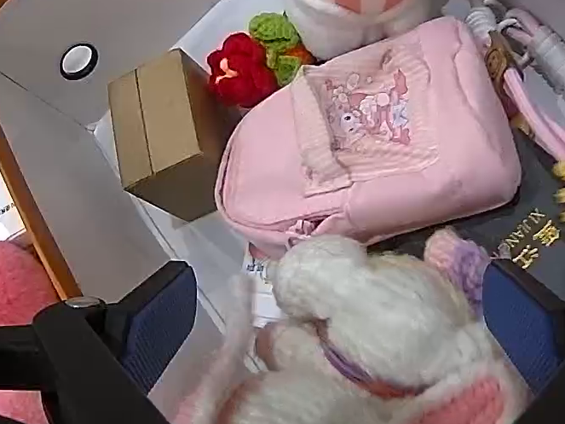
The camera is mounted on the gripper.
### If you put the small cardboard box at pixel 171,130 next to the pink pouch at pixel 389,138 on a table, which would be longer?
pink pouch

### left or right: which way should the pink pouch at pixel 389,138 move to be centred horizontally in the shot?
left

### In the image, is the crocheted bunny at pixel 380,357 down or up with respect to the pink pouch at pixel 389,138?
down

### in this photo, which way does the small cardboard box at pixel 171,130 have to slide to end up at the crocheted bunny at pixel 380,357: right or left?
right

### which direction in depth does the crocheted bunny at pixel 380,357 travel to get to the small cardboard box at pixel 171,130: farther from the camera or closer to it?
farther

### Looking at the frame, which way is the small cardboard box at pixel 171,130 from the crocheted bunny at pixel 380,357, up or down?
up

